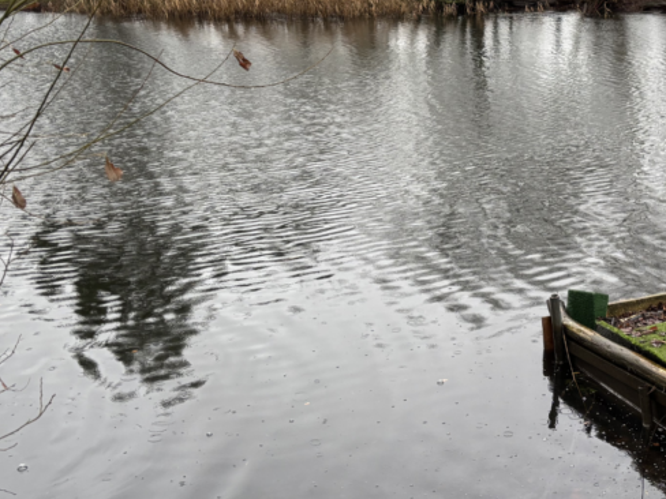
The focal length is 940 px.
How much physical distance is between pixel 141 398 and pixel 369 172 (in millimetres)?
6404

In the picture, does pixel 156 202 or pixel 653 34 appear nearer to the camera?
pixel 156 202

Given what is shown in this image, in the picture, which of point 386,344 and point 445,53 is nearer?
point 386,344

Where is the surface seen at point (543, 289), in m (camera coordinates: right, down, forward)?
(1.97, 0.38, 8.66)

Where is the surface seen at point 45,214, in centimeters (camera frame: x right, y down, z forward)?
(-327, -42, 1131)

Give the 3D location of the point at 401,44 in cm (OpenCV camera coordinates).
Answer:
(192, -573, 2585)

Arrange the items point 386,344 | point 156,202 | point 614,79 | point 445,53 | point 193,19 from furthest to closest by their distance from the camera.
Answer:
point 193,19, point 445,53, point 614,79, point 156,202, point 386,344

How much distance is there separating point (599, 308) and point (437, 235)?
11.6 ft

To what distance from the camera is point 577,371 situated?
277 inches

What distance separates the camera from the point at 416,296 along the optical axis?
28.5 ft

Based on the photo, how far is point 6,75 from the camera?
1922 centimetres

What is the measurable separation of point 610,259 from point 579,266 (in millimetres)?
379

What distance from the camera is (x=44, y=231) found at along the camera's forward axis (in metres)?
10.8

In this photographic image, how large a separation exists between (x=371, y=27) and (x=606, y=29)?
299 inches

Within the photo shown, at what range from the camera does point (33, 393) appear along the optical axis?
7189 mm

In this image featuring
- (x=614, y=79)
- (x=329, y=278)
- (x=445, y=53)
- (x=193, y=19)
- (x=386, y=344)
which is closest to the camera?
(x=386, y=344)

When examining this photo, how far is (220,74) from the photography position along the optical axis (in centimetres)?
2024

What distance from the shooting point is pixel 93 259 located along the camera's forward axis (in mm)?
9850

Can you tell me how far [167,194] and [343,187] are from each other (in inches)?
86.5

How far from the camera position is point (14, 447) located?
258 inches

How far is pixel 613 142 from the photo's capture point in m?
14.0

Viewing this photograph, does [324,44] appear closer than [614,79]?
No

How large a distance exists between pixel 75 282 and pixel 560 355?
15.4ft
